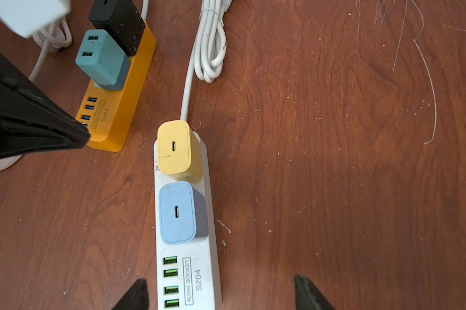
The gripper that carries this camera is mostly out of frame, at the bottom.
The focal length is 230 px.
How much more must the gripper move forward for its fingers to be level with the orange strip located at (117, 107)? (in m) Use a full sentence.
To be level with the orange strip located at (117, 107), the gripper must still advance 0.197 m.
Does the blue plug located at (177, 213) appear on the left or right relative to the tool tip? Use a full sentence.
In this image, the blue plug located at (177, 213) sits on the gripper's left.
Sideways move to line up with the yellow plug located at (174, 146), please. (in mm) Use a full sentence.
The left-right offset of the yellow plug located at (174, 146) with respect to the end effector is 44 mm left.
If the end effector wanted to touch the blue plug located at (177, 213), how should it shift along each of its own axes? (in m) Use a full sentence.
It's 0.038 m left, 0.021 m down and 0.076 m forward in the gripper's frame.
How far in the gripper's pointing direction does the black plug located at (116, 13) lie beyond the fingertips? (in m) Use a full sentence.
Moving straight along its axis, the tool tip reaches the level of the black plug located at (116, 13) after 0.224 m.
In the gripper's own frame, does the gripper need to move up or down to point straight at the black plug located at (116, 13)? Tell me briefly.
Go up.
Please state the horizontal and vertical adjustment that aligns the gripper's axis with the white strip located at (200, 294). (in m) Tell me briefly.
It's 0.022 m left and 0.088 m down.
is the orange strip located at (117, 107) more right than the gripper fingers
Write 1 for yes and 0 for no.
0
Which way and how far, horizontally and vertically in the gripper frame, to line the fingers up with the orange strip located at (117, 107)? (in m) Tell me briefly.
Go 0.125 m left and 0.021 m up.
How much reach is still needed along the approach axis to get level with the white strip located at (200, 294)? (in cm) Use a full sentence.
The forward distance from the fingertips along the gripper's pointing direction to the white strip located at (200, 294) is 6.2 cm.
